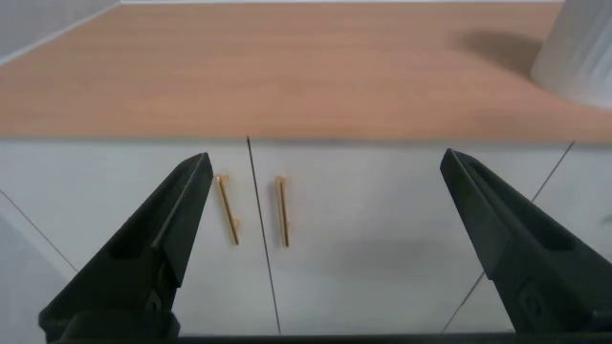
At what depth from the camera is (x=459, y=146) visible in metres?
0.37

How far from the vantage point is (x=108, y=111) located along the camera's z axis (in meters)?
0.38

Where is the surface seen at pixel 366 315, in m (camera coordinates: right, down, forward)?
(0.152, 0.339, 0.745)

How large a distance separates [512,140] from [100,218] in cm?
59.4

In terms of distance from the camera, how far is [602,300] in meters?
0.06

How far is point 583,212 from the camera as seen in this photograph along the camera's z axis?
47.5 cm

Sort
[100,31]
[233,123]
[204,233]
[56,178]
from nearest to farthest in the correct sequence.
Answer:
[233,123] → [56,178] → [204,233] → [100,31]

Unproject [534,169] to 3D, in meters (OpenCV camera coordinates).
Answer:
(0.307, -0.009, 0.406)

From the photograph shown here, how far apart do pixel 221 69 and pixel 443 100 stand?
1.048 ft

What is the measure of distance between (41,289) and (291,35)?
2.248 feet

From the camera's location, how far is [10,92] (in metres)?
0.42

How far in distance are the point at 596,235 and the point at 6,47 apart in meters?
1.06

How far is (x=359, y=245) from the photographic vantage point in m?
0.53

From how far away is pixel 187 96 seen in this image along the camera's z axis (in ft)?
1.31

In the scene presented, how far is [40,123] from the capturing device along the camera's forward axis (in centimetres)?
35.9

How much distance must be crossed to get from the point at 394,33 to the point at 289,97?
0.35m

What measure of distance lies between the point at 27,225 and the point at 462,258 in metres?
0.75

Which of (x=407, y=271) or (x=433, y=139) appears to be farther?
(x=407, y=271)

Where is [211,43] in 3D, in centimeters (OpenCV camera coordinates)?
(-16.8, -24.2, 56.1)

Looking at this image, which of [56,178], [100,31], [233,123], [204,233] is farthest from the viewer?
[100,31]

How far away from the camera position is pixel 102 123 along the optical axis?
1.171 ft

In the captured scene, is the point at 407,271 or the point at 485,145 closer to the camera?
the point at 485,145

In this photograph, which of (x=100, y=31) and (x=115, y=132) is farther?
(x=100, y=31)
